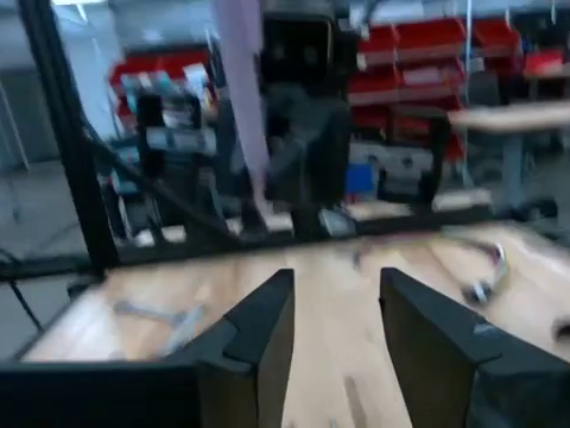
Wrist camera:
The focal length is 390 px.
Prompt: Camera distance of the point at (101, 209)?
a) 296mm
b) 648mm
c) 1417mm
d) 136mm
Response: b)

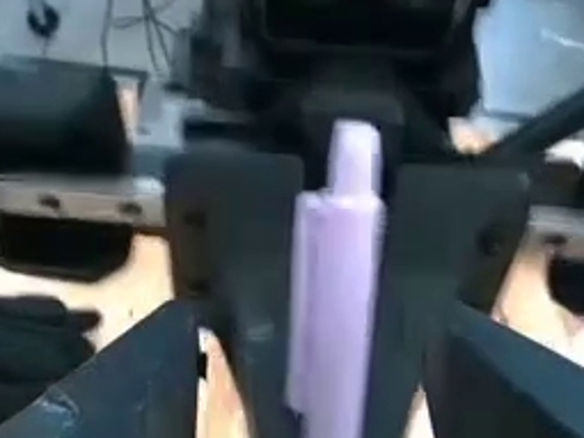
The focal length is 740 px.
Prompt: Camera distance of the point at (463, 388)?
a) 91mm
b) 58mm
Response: a)

